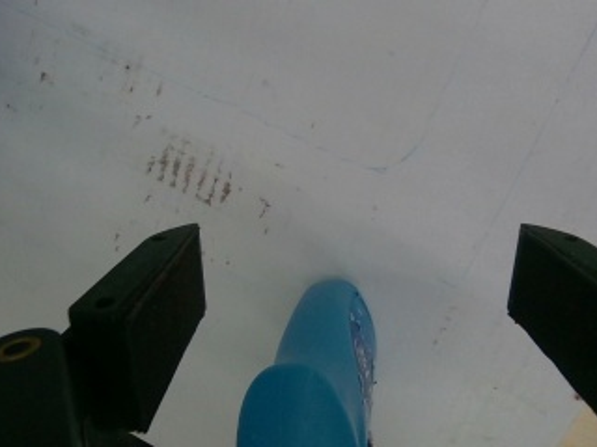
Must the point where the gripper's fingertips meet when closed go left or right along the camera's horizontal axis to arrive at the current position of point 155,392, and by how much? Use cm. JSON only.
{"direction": "left", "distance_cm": 4.0}

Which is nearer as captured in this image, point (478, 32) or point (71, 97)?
point (478, 32)

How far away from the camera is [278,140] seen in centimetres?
30.7

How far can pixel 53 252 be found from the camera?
0.361 meters

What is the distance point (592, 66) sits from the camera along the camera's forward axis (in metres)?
0.258

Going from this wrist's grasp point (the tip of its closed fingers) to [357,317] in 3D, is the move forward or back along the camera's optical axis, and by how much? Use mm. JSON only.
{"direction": "forward", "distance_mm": 155}

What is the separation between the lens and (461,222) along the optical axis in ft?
0.943

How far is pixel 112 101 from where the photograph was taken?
1.084ft

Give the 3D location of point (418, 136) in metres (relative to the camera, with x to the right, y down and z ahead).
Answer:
(0.086, -0.062, 0.286)

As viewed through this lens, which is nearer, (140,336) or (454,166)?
(140,336)

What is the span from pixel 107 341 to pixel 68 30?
352mm

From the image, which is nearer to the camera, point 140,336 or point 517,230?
point 140,336

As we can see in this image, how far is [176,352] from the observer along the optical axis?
0.276 ft

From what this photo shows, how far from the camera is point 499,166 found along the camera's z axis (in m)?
0.278

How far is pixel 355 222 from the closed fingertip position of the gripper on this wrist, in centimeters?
19.4

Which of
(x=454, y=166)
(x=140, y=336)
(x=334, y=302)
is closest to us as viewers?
(x=140, y=336)

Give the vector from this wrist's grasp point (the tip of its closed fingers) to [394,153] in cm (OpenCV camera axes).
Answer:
(5.5, -5.7, 17.9)

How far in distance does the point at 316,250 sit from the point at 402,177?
84 millimetres

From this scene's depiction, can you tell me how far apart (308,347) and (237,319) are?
14.6cm

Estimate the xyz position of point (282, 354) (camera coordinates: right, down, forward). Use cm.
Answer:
(-0.8, 6.5, 20.2)

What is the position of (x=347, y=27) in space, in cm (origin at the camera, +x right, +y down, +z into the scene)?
(3.5, -14.0, 28.7)

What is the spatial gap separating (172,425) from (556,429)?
1.026 feet

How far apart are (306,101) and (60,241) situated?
24.3cm

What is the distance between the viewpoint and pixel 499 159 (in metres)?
0.277

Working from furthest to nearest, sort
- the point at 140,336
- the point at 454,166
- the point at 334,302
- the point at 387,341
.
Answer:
the point at 387,341, the point at 454,166, the point at 334,302, the point at 140,336

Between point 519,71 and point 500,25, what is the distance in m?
0.034

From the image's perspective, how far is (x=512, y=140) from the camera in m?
0.274
